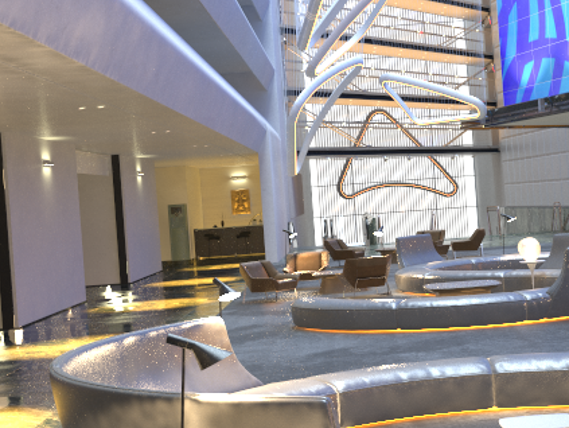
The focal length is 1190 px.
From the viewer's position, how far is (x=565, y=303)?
15930mm

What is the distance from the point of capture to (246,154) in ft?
124

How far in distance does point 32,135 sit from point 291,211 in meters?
25.5

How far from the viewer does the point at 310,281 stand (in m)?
27.2

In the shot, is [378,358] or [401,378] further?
[378,358]

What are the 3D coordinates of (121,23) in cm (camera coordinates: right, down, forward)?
(-182, -214, 1352)

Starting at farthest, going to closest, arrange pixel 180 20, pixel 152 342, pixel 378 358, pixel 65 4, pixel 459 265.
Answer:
pixel 180 20 → pixel 459 265 → pixel 378 358 → pixel 65 4 → pixel 152 342

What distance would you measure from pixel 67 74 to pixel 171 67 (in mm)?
4228

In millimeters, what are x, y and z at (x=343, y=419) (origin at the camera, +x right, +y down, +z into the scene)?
(473, 1632, 9490)

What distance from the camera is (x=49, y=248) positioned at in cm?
2366

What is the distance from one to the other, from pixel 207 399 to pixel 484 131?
195 feet

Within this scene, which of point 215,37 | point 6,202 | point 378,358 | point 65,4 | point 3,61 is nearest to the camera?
point 65,4

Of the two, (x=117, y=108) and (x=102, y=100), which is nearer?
(x=102, y=100)

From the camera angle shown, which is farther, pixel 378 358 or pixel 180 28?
pixel 180 28

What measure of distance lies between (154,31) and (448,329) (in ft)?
18.1

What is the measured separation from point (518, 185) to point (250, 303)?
41.0m

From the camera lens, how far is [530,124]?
4732 cm

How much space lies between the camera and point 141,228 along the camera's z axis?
34.3 metres

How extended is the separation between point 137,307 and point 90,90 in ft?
30.2

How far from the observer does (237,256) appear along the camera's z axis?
144ft

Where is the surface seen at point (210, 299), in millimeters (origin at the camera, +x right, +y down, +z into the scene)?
(-1497, 1740, 24471)

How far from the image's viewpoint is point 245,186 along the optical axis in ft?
160

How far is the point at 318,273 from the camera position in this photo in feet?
77.9
